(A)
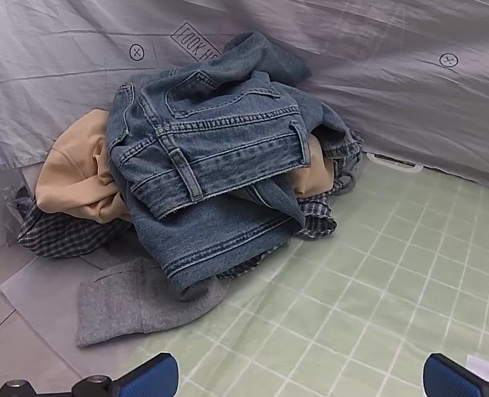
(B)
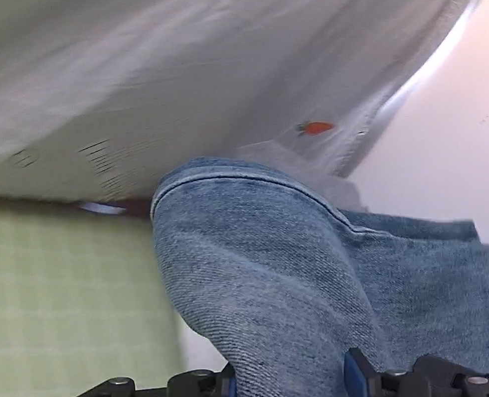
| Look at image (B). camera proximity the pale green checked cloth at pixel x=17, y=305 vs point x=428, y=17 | pale green checked cloth at pixel x=17, y=305 |
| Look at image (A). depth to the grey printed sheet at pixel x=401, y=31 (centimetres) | 50.1 |
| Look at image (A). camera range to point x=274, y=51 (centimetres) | 52.4 |
